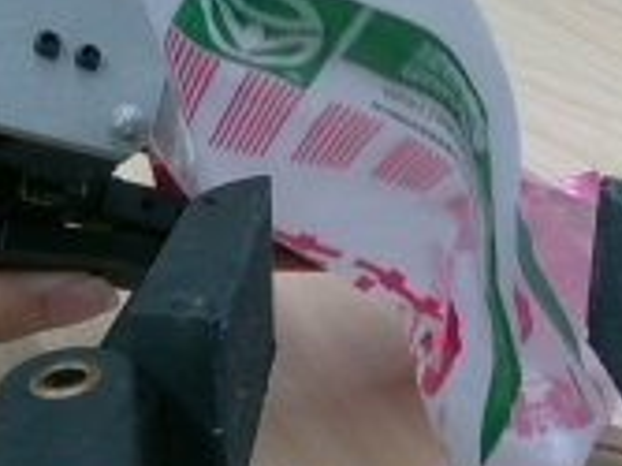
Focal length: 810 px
Where along the depth axis is the point at (109,117), counting from the camera? Approx. 5.6 inches.
ok so the point at (143,218) and the point at (221,162), which one is further away from the camera in this shot The point at (143,218).
From the camera's point of view, is the point at (355,255) or the point at (400,363) farther away? The point at (400,363).
Depth to the point at (553,46), please. Approx. 17.7 inches.
What's the camera's distance to the point at (363,333)? Approx. 12.5 inches.
Estimate how far the point at (109,117) lies from the point at (363,333) in the physical scene. Approx. 7.6 inches.
